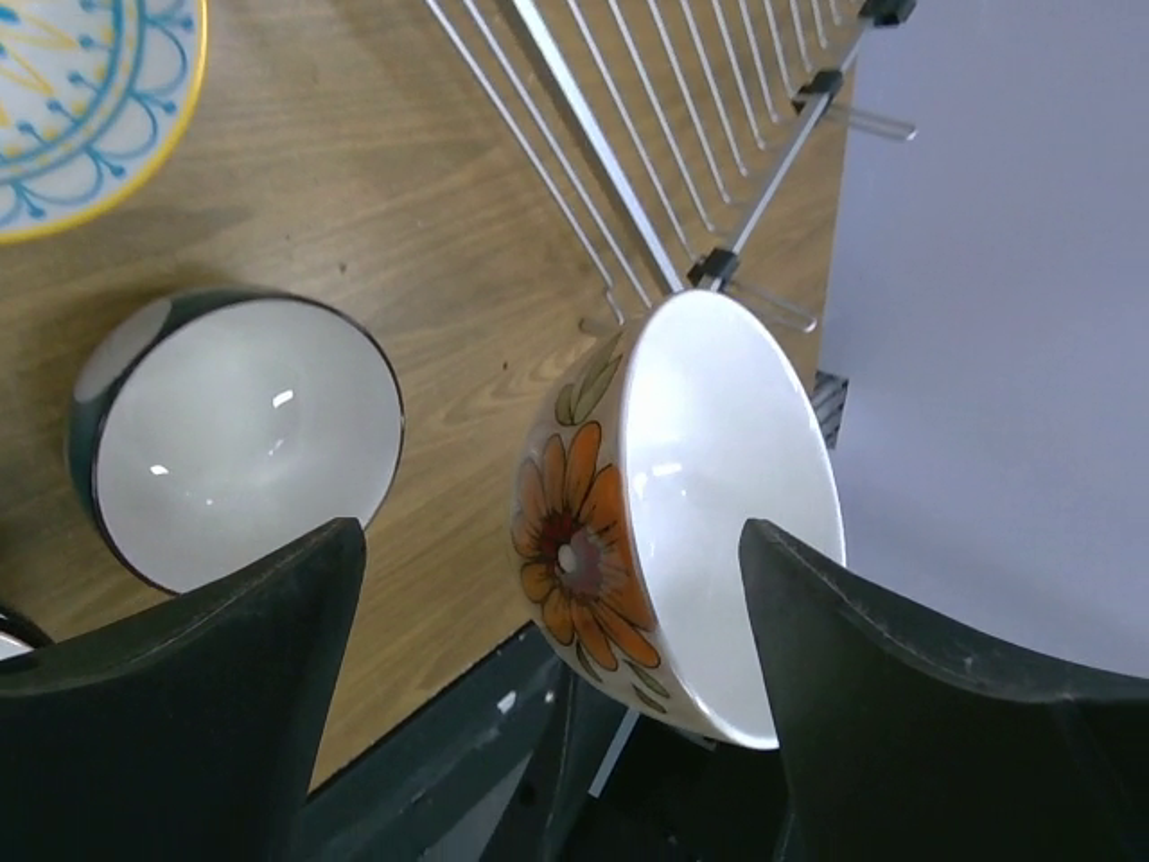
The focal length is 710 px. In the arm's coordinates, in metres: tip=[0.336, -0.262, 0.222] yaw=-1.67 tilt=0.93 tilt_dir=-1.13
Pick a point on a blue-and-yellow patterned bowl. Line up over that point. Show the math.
Blue-and-yellow patterned bowl: pixel (81, 92)
Spot straight below the gripper: (208, 361)
Gap right in the picture ≈ -0.017 m
Gap up in the picture ≈ 0.085 m
Picture right, in the arm's axes = (cos(yaw), sin(yaw)) = (cos(-1.67), sin(-1.67)) = (-0.099, -0.995)
Picture up, in the arm's axes = (-sin(yaw), cos(yaw)) = (0.995, -0.099)
Move = gap right × picture right + gap up × picture up = -0.017 × (-0.099, -0.995) + 0.085 × (0.995, -0.099) = (0.086, 0.008) m
Target = tip + move = (0.336, -0.262) + (0.086, 0.008) = (0.422, -0.254) m
Length of the move = √(0.086² + 0.008²) = 0.086 m
Lined up before the move (within 0.02 m)? 0.086 ≥ 0.02, so no
